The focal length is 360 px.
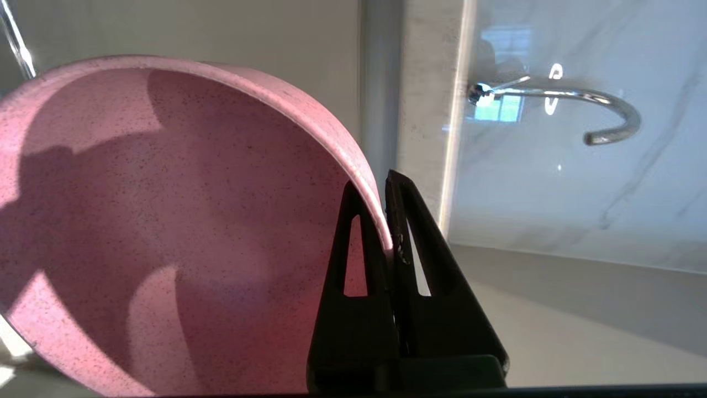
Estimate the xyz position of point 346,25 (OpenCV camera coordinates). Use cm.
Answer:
(-0.6, -12.2, 24.4)

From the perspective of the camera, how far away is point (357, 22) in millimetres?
242

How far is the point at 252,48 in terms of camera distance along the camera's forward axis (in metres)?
0.267

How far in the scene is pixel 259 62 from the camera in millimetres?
270

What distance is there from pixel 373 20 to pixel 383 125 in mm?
70

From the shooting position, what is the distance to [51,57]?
31.2 centimetres

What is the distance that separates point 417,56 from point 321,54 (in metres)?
0.069

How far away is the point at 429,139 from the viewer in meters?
0.261

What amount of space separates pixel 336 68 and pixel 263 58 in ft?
0.190

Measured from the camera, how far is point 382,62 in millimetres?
246

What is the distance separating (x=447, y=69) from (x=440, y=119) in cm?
3.3

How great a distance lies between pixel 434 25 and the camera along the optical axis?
226 mm

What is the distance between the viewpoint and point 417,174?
10.93 inches

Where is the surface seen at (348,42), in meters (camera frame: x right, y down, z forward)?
(-0.004, -0.112, 0.248)
